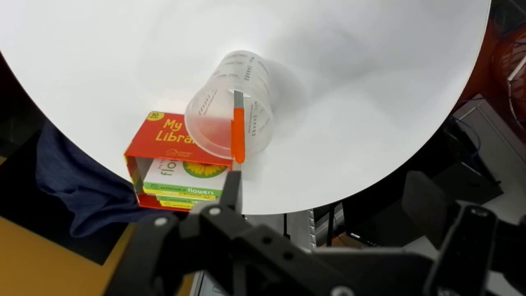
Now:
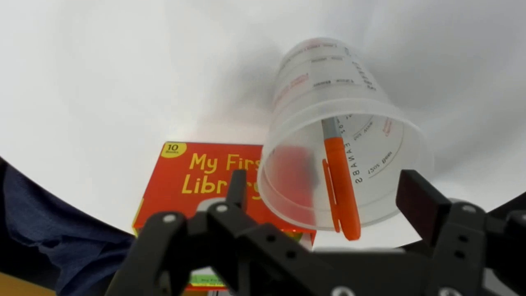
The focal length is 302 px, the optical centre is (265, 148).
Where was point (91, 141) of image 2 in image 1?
[103, 107]
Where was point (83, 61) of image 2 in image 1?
[101, 56]
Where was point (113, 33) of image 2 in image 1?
[119, 41]
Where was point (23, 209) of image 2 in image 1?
[51, 162]
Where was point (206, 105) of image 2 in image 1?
[175, 88]
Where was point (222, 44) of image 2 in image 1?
[183, 51]
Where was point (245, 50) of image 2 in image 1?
[197, 55]
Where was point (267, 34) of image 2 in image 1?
[209, 46]
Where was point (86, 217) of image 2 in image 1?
[97, 172]
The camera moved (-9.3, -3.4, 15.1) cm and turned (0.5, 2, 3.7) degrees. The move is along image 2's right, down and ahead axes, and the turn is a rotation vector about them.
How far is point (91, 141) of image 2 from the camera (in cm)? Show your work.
Same point in image 1: (103, 107)
Lens distortion: small
Corrected for the turn = (103, 107) rotated by (-0.5, -2, -3.7) degrees = (87, 120)
Shift in y = 120 - 141 = -21 px
Pixels from centre = 120 - 148 = -28 px
Depth = (focal length * move down - pixels from centre * move ahead) / shift = (302 * (-3.4) - (-28) * 15.1) / (-21) = (-1026.8 - (-422.8)) / (-21) = -604 / (-21) = 28.8 cm
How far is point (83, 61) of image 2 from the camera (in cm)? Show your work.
Same point in image 1: (101, 56)
Lens distortion: small
Corrected for the turn = (101, 56) rotated by (-0.5, -2, -3.7) degrees = (82, 68)
Shift in y = 68 - 61 = 7 px, too small to triangulate
Depth by eye ~ 23.9 cm
